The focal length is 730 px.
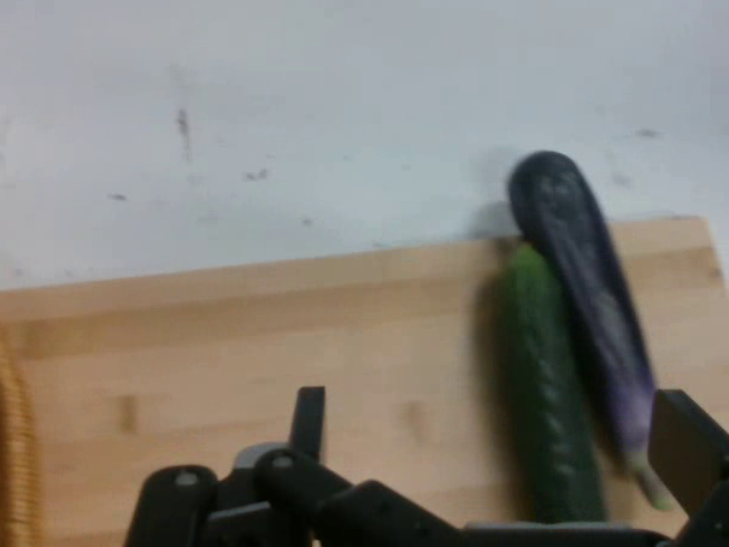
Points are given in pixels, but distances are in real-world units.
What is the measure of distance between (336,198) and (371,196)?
0.02 meters

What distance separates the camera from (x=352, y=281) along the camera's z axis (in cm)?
42.0

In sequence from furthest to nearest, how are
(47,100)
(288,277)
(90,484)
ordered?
(47,100) → (288,277) → (90,484)

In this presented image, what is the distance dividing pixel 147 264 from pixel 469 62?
9.55 inches

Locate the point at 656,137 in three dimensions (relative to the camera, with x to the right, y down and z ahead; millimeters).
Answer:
(182, -85, 460)

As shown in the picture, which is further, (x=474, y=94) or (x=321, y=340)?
(x=474, y=94)

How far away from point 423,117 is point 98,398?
0.26m

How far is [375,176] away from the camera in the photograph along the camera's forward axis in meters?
0.45

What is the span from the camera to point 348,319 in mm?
412

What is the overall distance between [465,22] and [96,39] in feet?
0.80

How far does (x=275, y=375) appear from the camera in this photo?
15.73 inches

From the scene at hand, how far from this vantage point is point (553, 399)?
362 mm

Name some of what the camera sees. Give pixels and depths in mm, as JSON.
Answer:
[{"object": "cucumber", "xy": [550, 398], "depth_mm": 363}]

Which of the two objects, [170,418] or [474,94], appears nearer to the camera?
[170,418]

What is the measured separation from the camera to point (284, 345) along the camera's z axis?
0.41 m

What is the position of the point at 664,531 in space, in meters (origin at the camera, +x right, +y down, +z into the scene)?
(0.152, 0.132, 0.373)

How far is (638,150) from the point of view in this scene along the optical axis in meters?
0.46

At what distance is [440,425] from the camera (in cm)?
39.1
